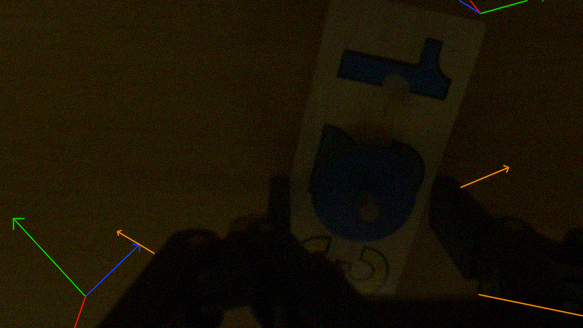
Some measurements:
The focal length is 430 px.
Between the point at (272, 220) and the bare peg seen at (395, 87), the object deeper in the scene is the bare peg seen at (395, 87).
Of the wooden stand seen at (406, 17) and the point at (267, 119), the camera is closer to the wooden stand seen at (406, 17).
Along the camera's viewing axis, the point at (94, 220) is 18.5 cm out.
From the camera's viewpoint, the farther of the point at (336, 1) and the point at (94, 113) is the point at (94, 113).
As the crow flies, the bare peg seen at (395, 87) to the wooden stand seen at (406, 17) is 2.3 cm.
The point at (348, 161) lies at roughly 14.7 cm from the camera.
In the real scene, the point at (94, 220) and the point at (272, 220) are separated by 9.9 cm, point to point.
